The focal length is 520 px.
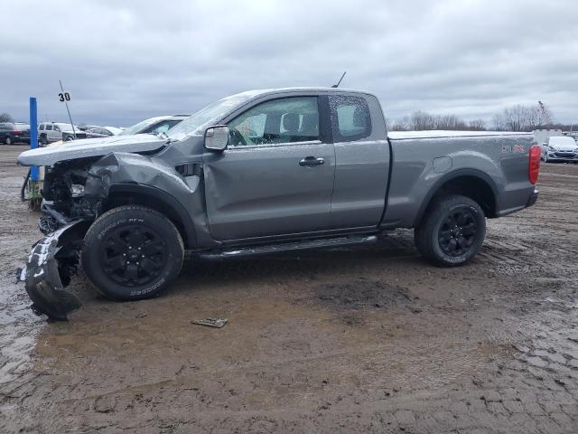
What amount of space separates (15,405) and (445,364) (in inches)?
107

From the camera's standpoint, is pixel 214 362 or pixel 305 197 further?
pixel 305 197

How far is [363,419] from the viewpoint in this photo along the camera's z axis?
2926 millimetres

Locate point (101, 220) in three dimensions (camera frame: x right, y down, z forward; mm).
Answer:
(-1641, 28, 4562)

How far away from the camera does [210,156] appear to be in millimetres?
4836

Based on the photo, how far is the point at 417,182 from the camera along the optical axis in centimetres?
566

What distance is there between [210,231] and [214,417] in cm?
226

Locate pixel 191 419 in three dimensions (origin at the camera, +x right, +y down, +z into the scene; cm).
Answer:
(-54, 113, 291)

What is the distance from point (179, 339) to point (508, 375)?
7.68 ft

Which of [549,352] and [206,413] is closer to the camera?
[206,413]

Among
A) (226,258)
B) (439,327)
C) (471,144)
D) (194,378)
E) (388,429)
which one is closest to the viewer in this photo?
(388,429)

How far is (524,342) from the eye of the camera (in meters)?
3.97

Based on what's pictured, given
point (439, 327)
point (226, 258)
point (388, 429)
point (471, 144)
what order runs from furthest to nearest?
point (471, 144), point (226, 258), point (439, 327), point (388, 429)

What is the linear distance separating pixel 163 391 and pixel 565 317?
11.2 feet

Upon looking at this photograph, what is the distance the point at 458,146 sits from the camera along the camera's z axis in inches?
229

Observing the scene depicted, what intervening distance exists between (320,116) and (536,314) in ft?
9.01

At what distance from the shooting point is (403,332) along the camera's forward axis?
13.5 ft

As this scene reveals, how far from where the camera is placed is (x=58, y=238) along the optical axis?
454 centimetres

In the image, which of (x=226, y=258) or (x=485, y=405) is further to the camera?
(x=226, y=258)

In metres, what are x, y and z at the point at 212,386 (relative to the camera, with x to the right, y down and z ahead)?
(-0.48, 1.06, 3.27)

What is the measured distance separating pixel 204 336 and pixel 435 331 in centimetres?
182

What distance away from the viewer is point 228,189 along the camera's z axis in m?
4.90

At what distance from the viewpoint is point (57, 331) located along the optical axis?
4.09m
